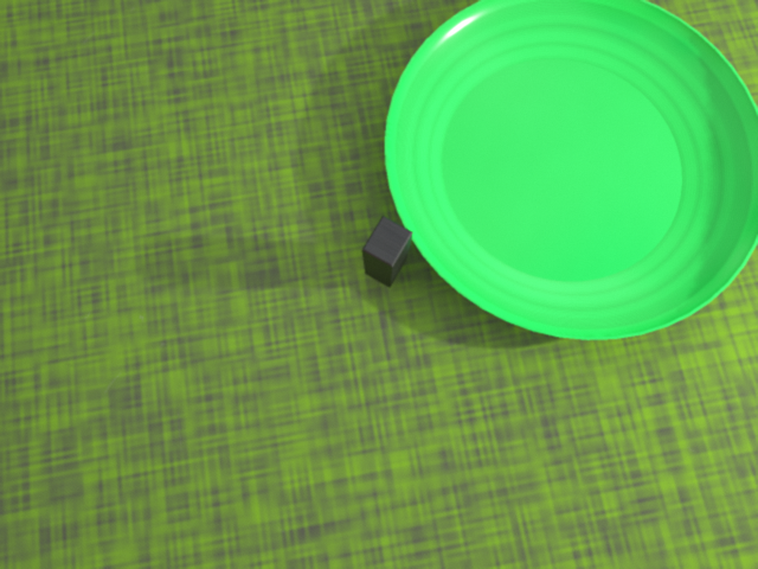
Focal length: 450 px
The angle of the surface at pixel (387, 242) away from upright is 90°.
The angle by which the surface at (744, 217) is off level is 39°.
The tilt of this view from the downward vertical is 11°.
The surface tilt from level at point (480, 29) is 34°.
